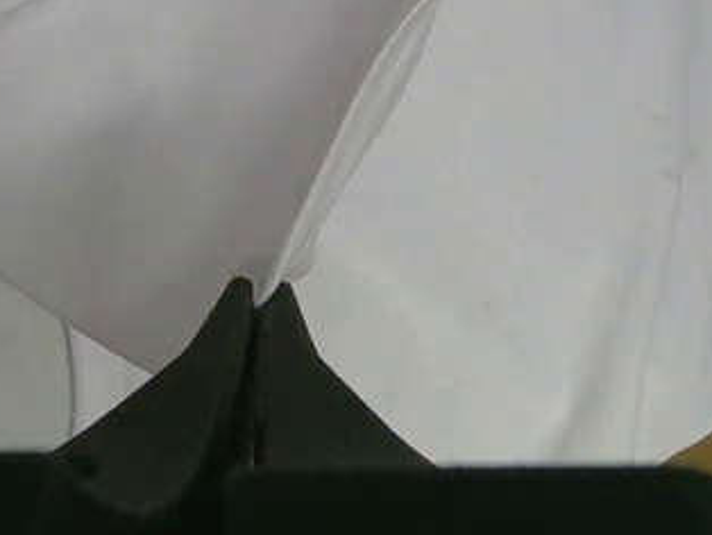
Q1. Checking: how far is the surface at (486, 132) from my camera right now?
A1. The depth is 36cm.

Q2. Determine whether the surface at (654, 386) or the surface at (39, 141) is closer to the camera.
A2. The surface at (39, 141) is in front.

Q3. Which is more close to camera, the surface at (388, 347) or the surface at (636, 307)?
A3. Pretty sure it's the surface at (388, 347).

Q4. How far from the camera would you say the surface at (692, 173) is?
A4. Depth: 43cm.

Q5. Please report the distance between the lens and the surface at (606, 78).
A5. I'd estimate 39cm.

